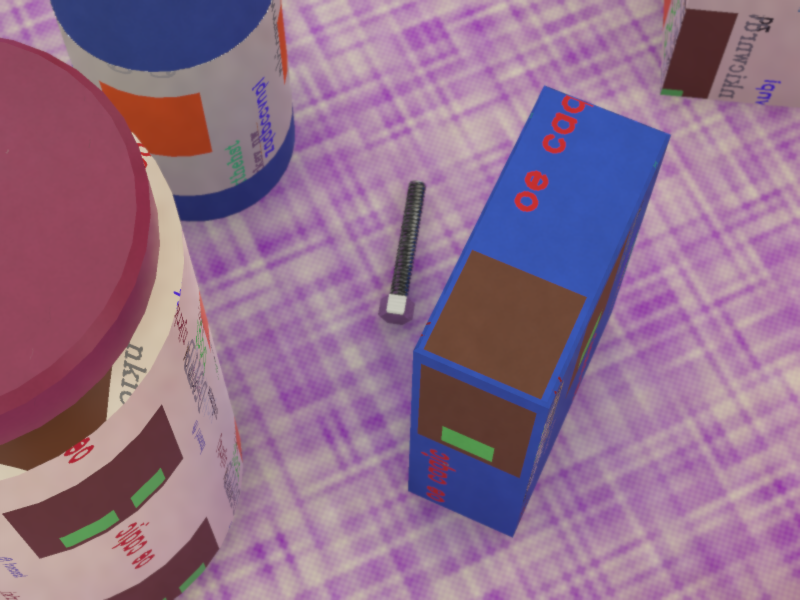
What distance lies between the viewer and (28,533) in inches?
10.84

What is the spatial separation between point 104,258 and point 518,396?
0.086m

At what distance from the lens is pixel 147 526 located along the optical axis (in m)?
0.305

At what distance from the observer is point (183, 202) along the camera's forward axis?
0.394 metres

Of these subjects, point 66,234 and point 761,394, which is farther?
point 761,394

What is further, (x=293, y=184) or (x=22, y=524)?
(x=293, y=184)

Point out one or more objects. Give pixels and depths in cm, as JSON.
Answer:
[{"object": "bolt", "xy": [404, 262], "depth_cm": 39.3}]

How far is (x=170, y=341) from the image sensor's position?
10.28 inches

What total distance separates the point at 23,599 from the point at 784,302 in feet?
0.674

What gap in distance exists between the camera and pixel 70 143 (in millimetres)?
251

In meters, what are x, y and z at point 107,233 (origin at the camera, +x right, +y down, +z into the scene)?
(-0.047, -0.011, 0.244)

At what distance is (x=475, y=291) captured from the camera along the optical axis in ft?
0.964

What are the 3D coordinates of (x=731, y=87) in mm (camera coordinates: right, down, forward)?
(91, -58, 413)

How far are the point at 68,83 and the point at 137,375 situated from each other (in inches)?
1.99

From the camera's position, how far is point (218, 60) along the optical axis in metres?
0.340

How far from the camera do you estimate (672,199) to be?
408 millimetres

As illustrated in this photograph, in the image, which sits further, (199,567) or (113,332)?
(199,567)

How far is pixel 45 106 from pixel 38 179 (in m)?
0.014
